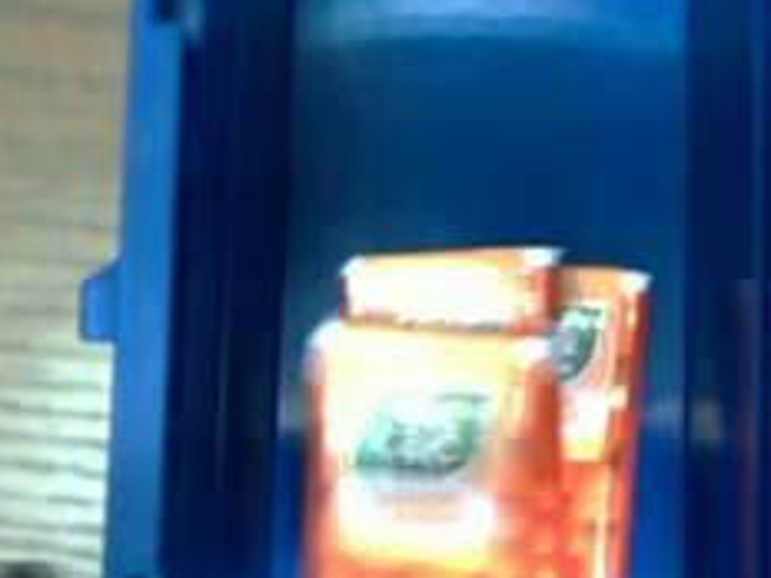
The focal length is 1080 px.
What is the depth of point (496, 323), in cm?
18.5
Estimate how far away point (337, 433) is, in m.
0.175
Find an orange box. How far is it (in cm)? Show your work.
Location: (433, 400)
Edge pixels: (307, 527), (533, 540)
Span in the image = √((533 - 307)² + (540 - 527)²) = 226 px
Actual span ≈ 3.7 cm
Depth = focal length · actual span / span in the image = 1080 · 3.7 / 226 = 17.7 cm
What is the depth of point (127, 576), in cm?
12.8
